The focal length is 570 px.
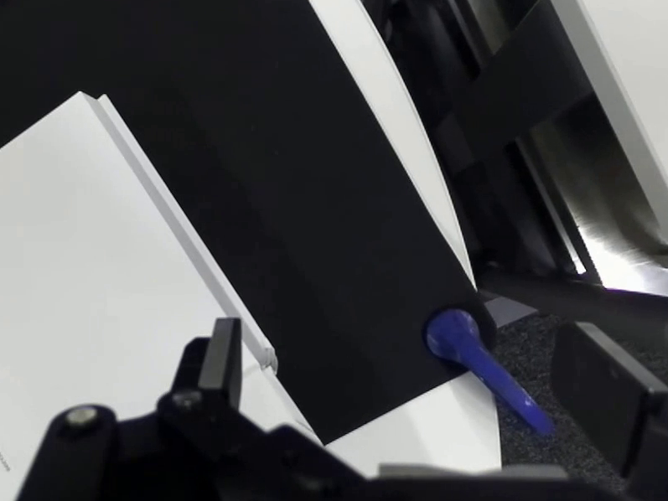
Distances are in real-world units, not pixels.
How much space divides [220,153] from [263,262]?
0.070m

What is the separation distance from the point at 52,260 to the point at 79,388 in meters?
0.073

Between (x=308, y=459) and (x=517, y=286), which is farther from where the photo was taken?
(x=517, y=286)

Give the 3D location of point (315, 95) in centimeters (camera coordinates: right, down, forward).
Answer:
(-1.1, -9.0, 33.6)

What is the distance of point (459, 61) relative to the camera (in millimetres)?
1007

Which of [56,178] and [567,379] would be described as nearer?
[567,379]

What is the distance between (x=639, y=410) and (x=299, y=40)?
274 millimetres

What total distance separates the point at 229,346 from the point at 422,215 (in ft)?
0.711

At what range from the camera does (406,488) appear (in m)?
0.086

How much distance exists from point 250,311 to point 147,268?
68mm

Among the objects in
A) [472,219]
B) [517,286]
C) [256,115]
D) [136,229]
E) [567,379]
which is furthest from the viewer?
[472,219]

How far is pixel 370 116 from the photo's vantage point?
1.101 feet

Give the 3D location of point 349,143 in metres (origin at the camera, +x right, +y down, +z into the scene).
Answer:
(0.008, -0.062, 0.336)

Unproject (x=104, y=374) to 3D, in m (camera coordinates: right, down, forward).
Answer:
(-0.127, 0.069, 0.305)

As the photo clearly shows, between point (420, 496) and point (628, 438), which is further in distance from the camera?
point (628, 438)

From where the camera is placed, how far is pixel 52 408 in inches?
12.00

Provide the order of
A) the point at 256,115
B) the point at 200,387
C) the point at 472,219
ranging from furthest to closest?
the point at 472,219
the point at 256,115
the point at 200,387

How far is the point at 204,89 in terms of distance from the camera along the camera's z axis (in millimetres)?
338

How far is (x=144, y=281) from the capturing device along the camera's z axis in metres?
0.303

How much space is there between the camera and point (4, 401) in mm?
305

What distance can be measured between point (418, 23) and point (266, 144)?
768 millimetres

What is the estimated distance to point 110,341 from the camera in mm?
304

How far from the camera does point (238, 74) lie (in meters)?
0.337
